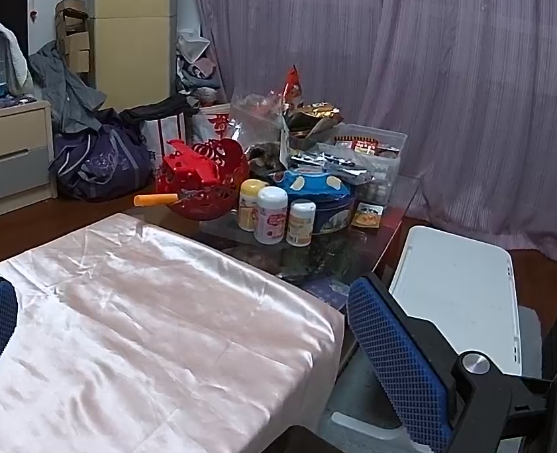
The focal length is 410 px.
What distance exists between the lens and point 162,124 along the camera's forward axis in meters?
1.942

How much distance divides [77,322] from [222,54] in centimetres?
201.2

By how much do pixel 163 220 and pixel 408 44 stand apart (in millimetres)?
1413

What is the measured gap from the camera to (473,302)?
891 millimetres

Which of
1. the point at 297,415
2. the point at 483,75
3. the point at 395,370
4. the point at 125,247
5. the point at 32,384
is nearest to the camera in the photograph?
the point at 395,370

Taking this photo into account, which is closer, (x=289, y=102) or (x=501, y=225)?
(x=289, y=102)

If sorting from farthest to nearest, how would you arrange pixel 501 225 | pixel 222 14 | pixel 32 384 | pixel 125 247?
pixel 222 14 > pixel 501 225 > pixel 125 247 > pixel 32 384

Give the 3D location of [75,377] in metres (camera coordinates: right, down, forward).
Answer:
(-0.239, 0.198, 0.440)

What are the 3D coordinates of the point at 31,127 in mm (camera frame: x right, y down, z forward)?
(-1045, -408, 1471)

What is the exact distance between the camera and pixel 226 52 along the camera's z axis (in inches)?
85.20

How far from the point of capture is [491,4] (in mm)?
1420

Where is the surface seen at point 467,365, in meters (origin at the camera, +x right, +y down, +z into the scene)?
(0.044, 0.032, 0.083)

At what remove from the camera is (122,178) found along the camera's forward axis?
1.777m

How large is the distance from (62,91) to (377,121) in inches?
59.69

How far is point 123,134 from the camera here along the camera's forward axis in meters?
1.859

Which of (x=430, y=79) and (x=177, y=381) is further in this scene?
(x=430, y=79)

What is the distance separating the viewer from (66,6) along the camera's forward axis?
67.19 inches

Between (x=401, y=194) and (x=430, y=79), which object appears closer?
(x=401, y=194)

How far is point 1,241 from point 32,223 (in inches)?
7.33

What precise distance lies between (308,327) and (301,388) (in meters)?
0.102

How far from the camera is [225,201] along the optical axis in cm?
82.9

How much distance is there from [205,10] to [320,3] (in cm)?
72.4

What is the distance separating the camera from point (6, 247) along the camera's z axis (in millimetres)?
1300
